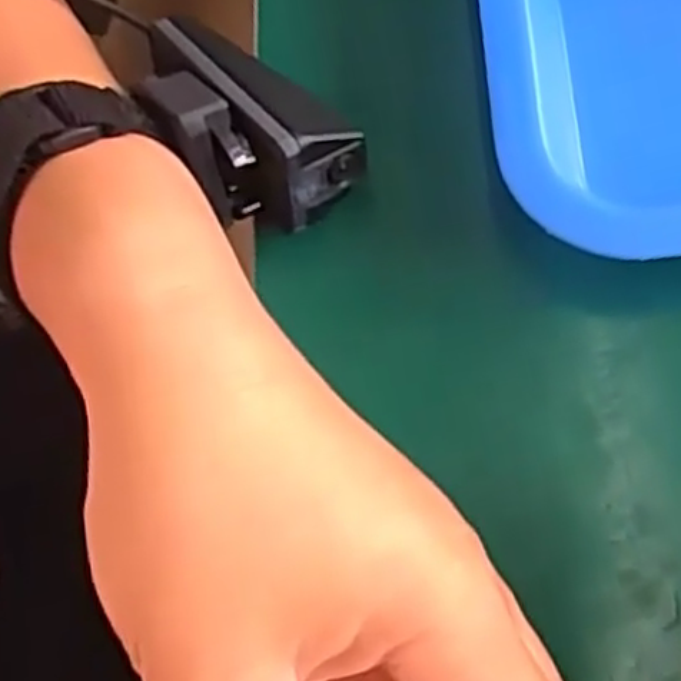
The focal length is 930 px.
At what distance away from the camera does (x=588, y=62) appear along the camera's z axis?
29.6cm

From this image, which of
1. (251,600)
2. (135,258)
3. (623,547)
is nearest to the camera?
(251,600)

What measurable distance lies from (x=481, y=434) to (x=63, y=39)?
0.575ft

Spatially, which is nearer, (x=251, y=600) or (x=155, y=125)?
(x=251, y=600)

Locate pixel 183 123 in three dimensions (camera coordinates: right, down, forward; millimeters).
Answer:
(-39, -56, 245)

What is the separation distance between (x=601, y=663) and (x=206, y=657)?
0.345 feet

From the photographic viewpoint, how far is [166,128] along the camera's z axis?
0.807 ft

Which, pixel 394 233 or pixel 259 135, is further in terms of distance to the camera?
pixel 394 233

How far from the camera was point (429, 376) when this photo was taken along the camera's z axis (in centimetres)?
27.3

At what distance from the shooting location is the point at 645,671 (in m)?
0.233

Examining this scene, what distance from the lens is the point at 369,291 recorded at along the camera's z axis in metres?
0.278

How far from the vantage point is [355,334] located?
0.280 metres

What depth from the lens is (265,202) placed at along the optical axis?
261 mm

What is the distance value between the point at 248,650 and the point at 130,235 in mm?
88

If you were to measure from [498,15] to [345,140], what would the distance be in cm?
5.6

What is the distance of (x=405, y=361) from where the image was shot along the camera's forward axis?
27.5cm

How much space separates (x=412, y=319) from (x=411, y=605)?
0.338ft

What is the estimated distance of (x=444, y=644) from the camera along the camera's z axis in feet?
0.617

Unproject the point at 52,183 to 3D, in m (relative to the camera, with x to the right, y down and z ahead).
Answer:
(-0.066, -0.038, 0.234)

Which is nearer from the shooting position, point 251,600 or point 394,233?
point 251,600

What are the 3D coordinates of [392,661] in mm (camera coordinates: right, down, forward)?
(11, 61, 189)

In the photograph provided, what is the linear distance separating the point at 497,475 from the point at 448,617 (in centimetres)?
8.1

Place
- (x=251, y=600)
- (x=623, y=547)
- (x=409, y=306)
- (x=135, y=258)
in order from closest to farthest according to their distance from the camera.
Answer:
(x=251, y=600)
(x=135, y=258)
(x=623, y=547)
(x=409, y=306)
